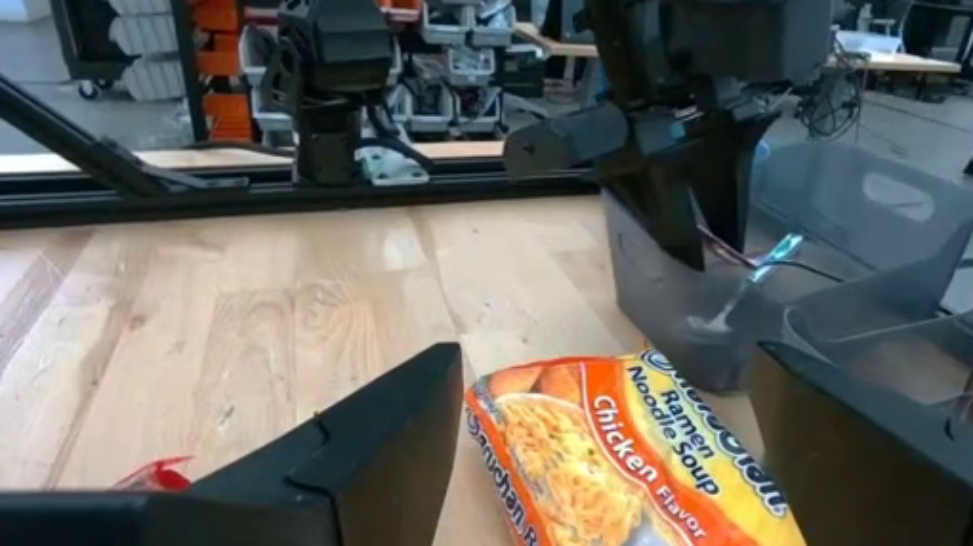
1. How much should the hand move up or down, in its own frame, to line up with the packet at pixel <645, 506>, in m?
down by 0.111
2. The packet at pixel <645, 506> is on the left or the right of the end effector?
right
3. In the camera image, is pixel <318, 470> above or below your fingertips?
below
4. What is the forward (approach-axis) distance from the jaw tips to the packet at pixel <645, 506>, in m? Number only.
0.085
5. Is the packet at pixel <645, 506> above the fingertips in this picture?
no
